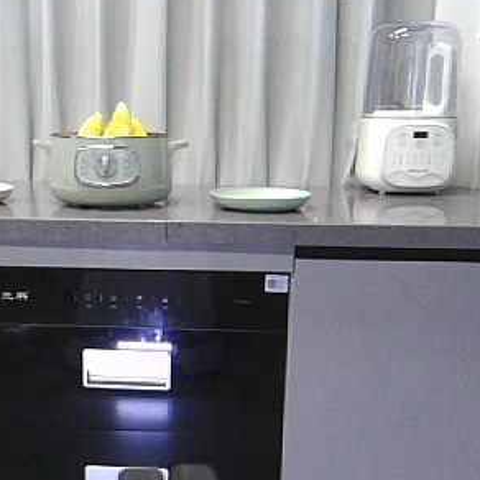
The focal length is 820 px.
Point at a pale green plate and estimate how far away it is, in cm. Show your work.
Pixel: (263, 198)
Endpoints: (212, 199), (309, 199)
Apparent span = 309 - 212 = 97 px
Real span: about 18.1 cm
Distance from the camera = focal length * real span / apparent span = 820 * 18.1 / 97 = 153.0 cm
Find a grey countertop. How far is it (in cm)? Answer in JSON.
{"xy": [433, 219], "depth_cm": 146.4}
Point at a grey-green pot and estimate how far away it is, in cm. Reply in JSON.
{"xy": [112, 171], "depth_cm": 149.8}
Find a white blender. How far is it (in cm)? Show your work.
Pixel: (408, 110)
Endpoints: (364, 105), (456, 110)
Apparent span = sqrt((456 - 364)^2 + (110 - 105)^2) = 92 px
Real span: about 21.0 cm
Distance from the camera = focal length * real span / apparent span = 820 * 21.0 / 92 = 187.2 cm
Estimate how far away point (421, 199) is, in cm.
172.5
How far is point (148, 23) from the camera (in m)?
1.913
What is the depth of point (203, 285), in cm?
145.7
